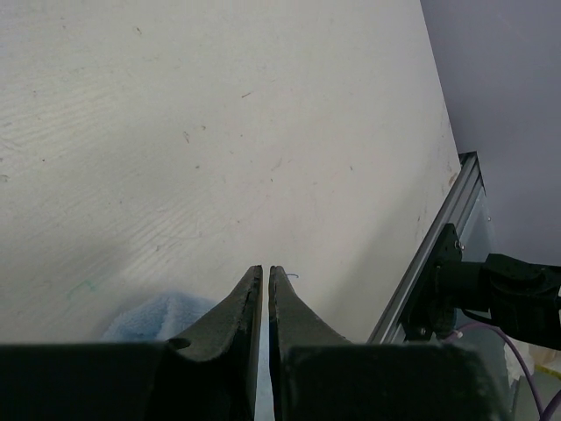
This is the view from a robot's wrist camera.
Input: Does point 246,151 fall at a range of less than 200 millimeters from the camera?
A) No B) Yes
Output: A)
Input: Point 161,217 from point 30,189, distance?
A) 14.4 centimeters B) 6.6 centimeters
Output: B)
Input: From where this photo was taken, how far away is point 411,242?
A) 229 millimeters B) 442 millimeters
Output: B)
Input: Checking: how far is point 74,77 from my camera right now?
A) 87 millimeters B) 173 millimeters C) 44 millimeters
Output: B)
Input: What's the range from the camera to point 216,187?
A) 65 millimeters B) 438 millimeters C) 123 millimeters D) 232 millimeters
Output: D)
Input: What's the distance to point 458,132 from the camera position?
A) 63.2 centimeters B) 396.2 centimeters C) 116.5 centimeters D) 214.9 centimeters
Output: A)
